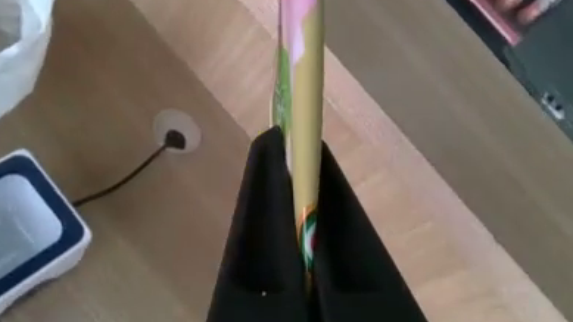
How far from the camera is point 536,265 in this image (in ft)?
0.83

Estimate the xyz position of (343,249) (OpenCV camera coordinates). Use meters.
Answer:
(0.009, 0.015, 0.082)

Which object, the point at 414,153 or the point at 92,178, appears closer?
the point at 414,153

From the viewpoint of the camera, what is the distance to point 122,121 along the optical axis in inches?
19.08

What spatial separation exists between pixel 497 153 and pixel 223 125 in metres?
0.33

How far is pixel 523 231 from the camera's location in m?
0.26

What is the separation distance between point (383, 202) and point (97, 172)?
11.15 inches

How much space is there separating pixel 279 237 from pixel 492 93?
273 mm

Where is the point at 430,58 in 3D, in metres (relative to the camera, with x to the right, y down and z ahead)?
(0.085, -0.061, 0.293)

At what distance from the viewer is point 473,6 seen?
1.75 m

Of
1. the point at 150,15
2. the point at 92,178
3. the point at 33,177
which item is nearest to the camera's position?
the point at 33,177

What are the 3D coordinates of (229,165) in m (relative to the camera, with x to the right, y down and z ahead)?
(-0.065, 0.005, 0.527)

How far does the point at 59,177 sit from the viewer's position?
0.42 metres

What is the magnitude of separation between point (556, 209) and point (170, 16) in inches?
16.84

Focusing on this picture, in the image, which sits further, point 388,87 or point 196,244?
point 196,244

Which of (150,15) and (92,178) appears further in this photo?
(150,15)

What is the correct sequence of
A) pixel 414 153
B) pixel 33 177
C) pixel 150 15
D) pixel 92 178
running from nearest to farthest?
pixel 414 153, pixel 33 177, pixel 92 178, pixel 150 15

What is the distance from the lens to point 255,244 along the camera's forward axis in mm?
83

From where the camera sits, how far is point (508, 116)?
31.2 cm

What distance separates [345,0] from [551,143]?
17.0cm

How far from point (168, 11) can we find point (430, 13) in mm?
321

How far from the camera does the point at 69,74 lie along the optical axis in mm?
479

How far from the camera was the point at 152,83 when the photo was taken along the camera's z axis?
52.5 centimetres
